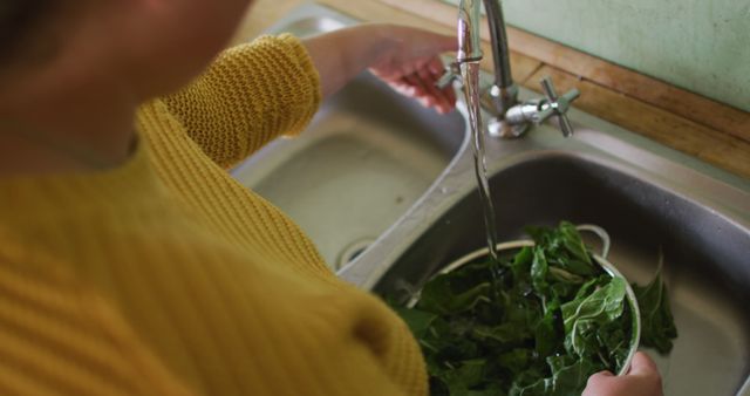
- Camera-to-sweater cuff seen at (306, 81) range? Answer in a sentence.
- Seen from the camera, the sweater cuff seen at (306, 81) lies at a depth of 1.41 m.
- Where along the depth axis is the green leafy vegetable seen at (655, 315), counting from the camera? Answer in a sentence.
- The green leafy vegetable seen at (655, 315) sits 1.39 m from the camera.
